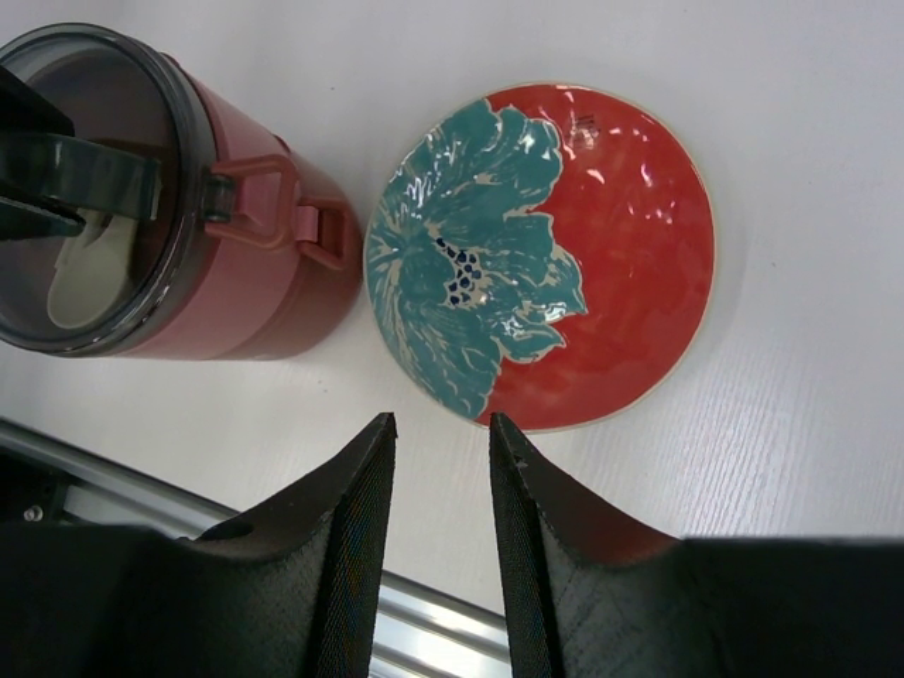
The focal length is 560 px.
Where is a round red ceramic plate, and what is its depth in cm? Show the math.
Position in the image: (541, 247)
Endpoints: (372, 299), (711, 214)
Span in pixels = √((711 - 372)² + (299 - 214)²) = 349 px
Actual span ≈ 20.9 cm
Distance = focal length · actual span / span in pixels = 560 · 20.9 / 349 = 33.5 cm
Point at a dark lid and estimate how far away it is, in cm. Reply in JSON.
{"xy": [127, 99], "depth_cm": 23.3}
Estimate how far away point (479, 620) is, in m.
0.357
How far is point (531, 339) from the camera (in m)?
0.348
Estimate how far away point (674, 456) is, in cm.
33.1
